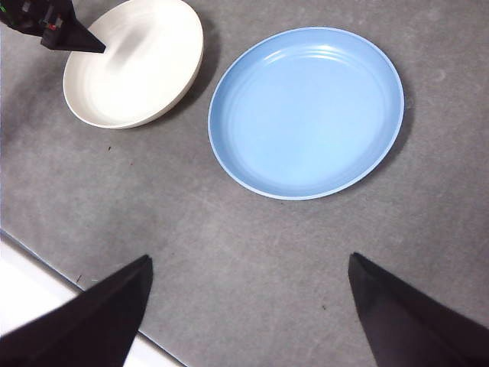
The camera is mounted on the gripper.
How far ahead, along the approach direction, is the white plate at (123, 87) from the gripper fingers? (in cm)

~36.5 cm

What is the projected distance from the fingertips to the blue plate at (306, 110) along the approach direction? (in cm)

~27.1 cm

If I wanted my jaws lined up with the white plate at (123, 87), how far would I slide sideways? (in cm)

16.7 cm left

